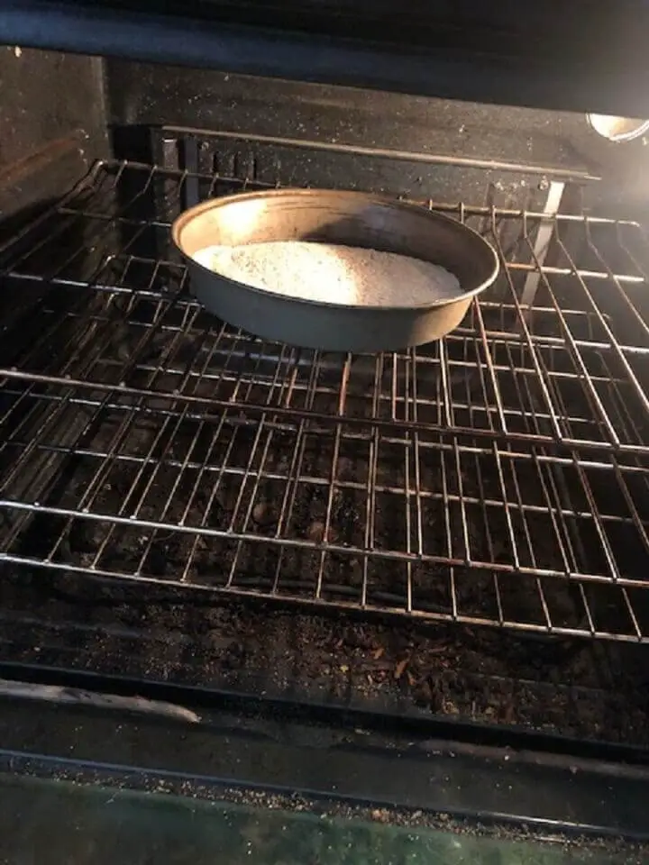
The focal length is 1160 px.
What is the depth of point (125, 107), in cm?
91.2
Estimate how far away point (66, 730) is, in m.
0.692
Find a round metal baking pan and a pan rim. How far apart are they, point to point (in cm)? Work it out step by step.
Round metal baking pan: at (333, 230), depth ≈ 89.5 cm
Pan rim: at (339, 195), depth ≈ 88.6 cm
Offset in the image plane ≈ 2.6 cm
Depth offset = 89.5 − 88.6 = 0.9 cm
Total distance = √(offset in the image plane² + depth offset²) = √(2.6² + 0.9²) = 2.8 cm
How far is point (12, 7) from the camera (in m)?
0.569
